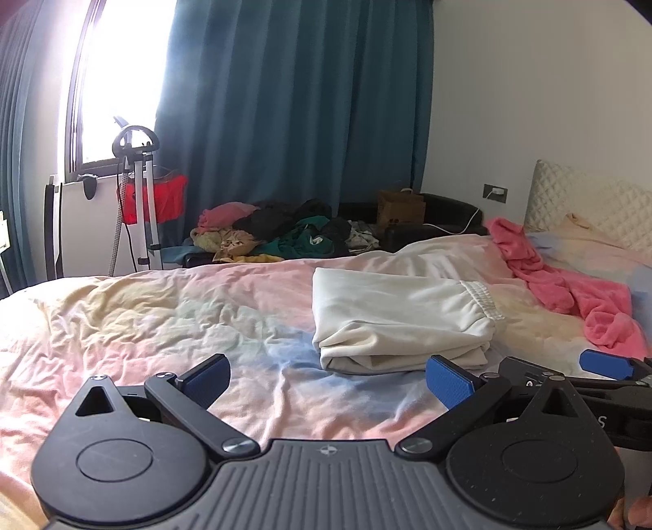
what depth is pixel (543, 314) at
(Unit: m) Leave out the unit.
Answer: 0.666
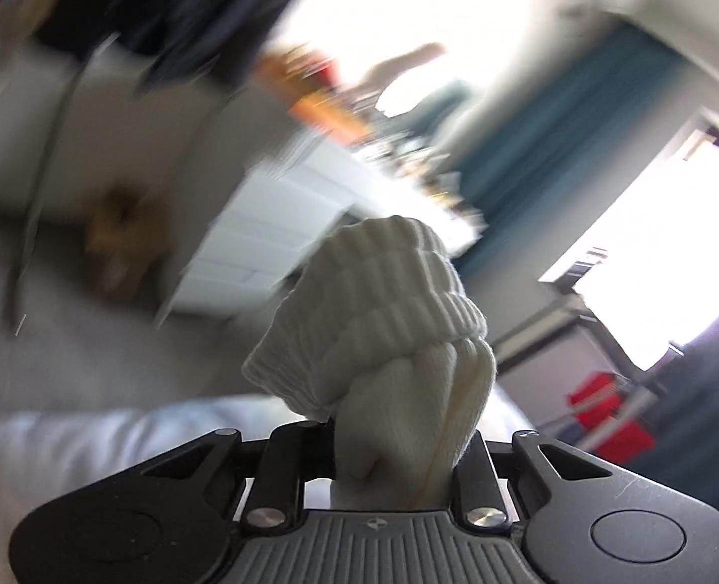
what depth is pixel (393, 23) at
(Unit: m) Leave out the unit.
Answer: 1.169
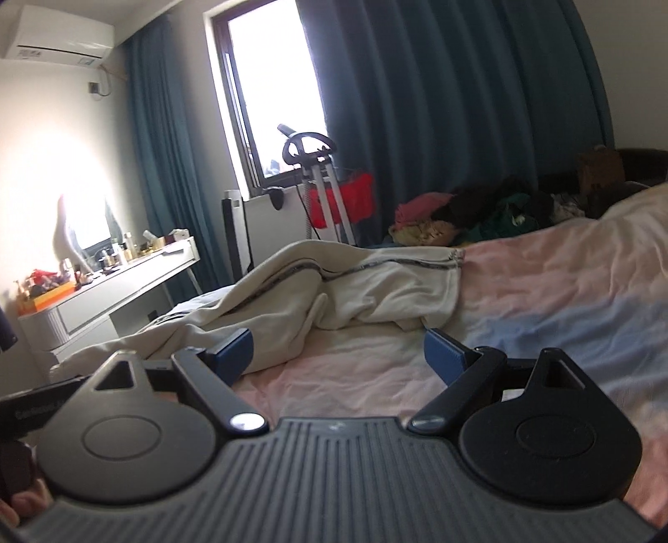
what depth is pixel (428, 171) at
(Unit: m) Leave out the unit.
Answer: 1.583
